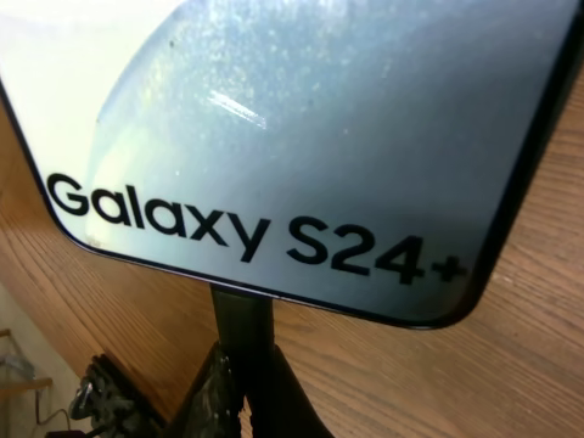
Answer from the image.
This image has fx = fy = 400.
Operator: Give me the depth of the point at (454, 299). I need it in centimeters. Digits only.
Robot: 5.9
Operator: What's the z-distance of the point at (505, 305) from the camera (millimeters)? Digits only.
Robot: 347
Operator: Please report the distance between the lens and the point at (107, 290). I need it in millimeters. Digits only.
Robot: 544
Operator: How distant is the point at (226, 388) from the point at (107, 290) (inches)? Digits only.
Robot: 21.4
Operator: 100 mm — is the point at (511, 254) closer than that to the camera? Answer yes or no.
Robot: no
